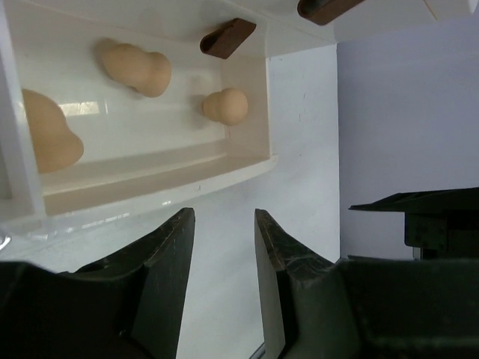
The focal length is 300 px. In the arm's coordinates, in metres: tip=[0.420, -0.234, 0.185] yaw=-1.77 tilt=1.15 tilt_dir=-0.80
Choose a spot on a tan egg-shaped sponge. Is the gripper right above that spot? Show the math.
Tan egg-shaped sponge: at (57, 146)
Going straight down, the gripper lands at: (129, 203)
Offset right in the image: about -0.034 m
Offset up in the image: about 0.039 m
Image right, in the arm's axes = (cos(yaw), sin(yaw)) = (cos(-1.77), sin(-1.77)) = (-0.198, -0.980)
Image up, in the arm's axes = (-sin(yaw), cos(yaw)) = (0.980, -0.198)
Move = offset right * image right + offset up * image up = -0.034 * (-0.198, -0.980) + 0.039 * (0.980, -0.198) = (0.045, 0.026) m
Goal = tip + move = (0.420, -0.234) + (0.045, 0.026) = (0.465, -0.208) m
Length of the move = sqrt(0.045^2 + 0.026^2) = 0.052 m
Lined up (within 0.02 m)? 0.052 >= 0.02, so no
